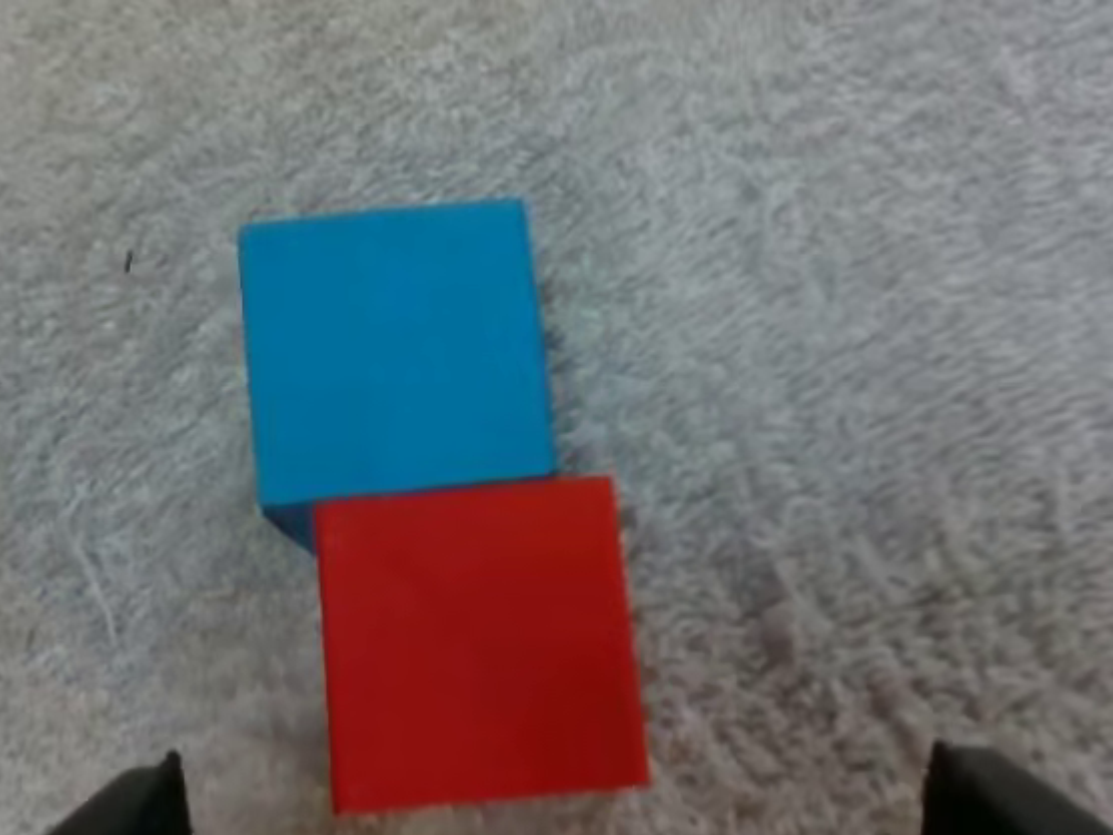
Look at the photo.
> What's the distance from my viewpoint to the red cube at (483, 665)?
The camera is 15.0 cm from the red cube at (483, 665).
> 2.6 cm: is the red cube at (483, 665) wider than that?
Yes.
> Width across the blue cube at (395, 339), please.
Close to 3.9 cm.
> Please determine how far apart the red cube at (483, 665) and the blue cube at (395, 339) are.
It's about 4.5 cm.
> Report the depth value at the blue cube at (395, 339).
Roughly 16.2 cm.
